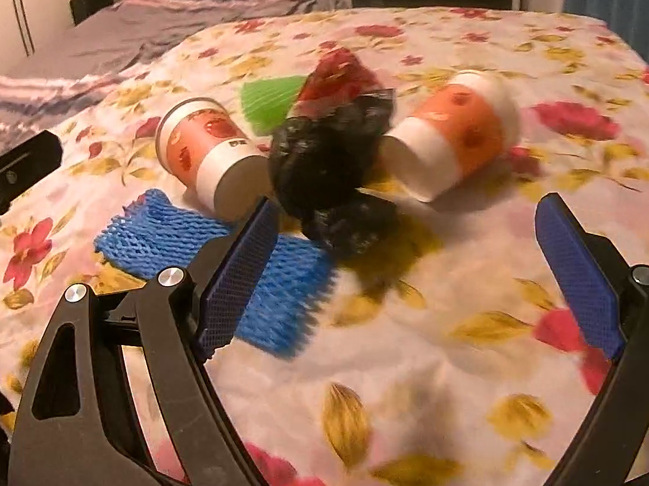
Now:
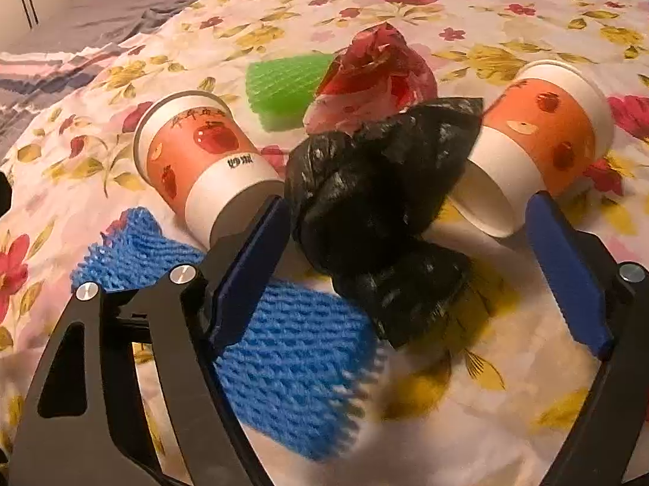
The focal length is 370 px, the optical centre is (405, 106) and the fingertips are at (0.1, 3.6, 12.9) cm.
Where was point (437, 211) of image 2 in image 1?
[379, 178]
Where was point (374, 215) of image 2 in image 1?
[326, 166]
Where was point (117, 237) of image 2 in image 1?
[136, 209]
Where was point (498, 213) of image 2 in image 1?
[424, 183]
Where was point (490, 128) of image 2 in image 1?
[415, 118]
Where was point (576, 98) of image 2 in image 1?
[486, 96]
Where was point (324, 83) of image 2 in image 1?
[300, 93]
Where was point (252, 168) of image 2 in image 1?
[246, 147]
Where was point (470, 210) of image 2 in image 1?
[406, 183]
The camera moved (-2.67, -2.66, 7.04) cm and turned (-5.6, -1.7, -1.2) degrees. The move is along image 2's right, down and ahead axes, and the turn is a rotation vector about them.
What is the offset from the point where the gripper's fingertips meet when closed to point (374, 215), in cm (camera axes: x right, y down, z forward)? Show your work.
Same point in image 1: (326, 166)
Lens distortion: small
Without the rotation = (326, 166) rotated by (5.6, 1.7, 1.2) degrees = (337, 128)
Shift in y = 128 - 215 = -87 px
Pixels from centre = 128 - 106 = 22 px
Depth = (focal length * move down - pixels from centre * move ahead) / shift = (370 * (-2.66) - 22 * 7.04) / (-87) = (-984.2 - 154.88) / (-87) = -1139.08 / (-87) = 13.1 cm
Right of the camera = (x - centre x) * depth / focal length = (374 - 405) * 13.1 / 370 = -1.1 cm
Down from the camera = (y - centre y) * depth / focal length = (215 - 106) * 13.1 / 370 = 3.9 cm
From the fingertips = (right, down, depth) - fingertips = (-1.1, 3.9, 13.1) - (0.1, 3.6, 12.9) = (-1.2, 0.3, 0.2) cm
Between the fingers? yes
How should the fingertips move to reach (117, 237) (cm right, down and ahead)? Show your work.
Same point in image 1: (136, 209)
Lens distortion: too large to triangulate
Depth by eye: about 16.6 cm
Right of the camera: about -17.9 cm
Down from the camera: about 8.1 cm
From the fingertips = (right, down, depth) - fingertips = (-17.9, 8.1, 16.6) - (0.1, 3.6, 12.9) = (-18.0, 4.5, 3.7) cm
Between the fingers? no
